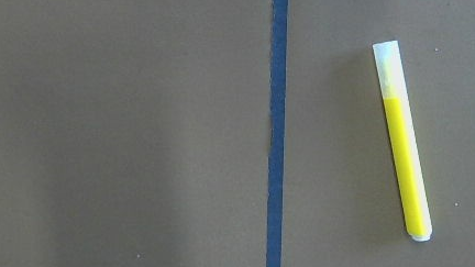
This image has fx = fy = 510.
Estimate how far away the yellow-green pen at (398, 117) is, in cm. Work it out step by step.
Actual span ≈ 13.3 cm
Edge pixels: (384, 42), (421, 240)
Span in pixels = √((421 - 384)² + (240 - 42)²) = 201 px
Depth = focal length · actual span / span in pixels = 510 · 13.3 / 201 = 33.7 cm
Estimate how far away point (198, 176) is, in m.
0.344
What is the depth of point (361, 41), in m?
0.333
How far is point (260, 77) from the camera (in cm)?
33.7
